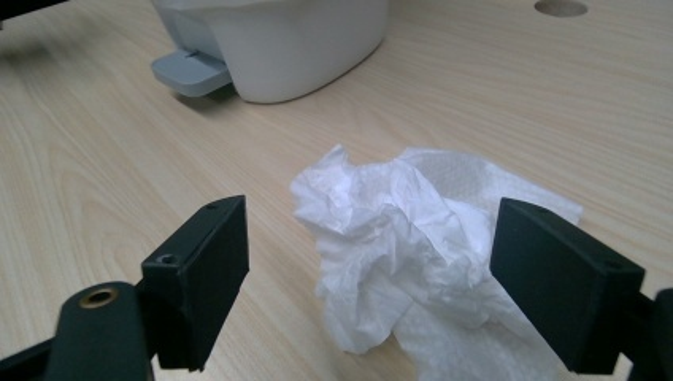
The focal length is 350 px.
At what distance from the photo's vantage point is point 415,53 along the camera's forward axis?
0.313 m

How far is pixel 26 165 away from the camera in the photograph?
250 mm

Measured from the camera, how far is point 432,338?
0.121 m

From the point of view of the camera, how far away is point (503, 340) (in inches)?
5.28

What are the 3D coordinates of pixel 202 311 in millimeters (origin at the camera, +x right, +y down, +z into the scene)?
(-27, 24, 69)

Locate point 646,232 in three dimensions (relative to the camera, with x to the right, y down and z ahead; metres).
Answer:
(0.156, 0.021, 0.172)

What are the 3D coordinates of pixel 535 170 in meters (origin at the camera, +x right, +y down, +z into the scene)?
(0.120, -0.012, 0.206)

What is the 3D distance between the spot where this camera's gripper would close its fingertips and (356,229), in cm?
2.8

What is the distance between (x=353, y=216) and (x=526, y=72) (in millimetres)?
226

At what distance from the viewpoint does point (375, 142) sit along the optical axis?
23.5 centimetres

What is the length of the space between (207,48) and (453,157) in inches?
8.20

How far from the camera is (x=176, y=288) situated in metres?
0.063

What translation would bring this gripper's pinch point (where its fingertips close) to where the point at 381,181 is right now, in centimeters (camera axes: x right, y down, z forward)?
(1.2, -1.1, 4.9)

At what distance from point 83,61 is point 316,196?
35.9 cm

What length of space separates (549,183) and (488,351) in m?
0.114

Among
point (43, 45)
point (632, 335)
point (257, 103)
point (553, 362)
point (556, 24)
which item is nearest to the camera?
point (632, 335)

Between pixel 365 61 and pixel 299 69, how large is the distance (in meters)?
0.081

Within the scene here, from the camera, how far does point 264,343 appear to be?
0.151m

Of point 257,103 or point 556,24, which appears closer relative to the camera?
point 257,103

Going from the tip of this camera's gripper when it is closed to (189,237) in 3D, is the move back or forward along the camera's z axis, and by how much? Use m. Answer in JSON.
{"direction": "back", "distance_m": 0.040}

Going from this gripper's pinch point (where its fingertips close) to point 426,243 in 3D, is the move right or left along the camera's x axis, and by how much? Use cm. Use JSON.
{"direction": "right", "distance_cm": 2.2}

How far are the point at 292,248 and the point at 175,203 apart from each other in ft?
0.278

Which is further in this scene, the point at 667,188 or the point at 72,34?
the point at 72,34

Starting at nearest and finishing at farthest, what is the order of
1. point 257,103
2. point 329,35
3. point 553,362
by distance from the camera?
point 553,362 < point 329,35 < point 257,103

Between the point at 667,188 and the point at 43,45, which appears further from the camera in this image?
the point at 43,45

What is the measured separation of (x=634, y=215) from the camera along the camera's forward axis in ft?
0.590

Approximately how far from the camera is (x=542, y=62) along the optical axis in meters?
0.286
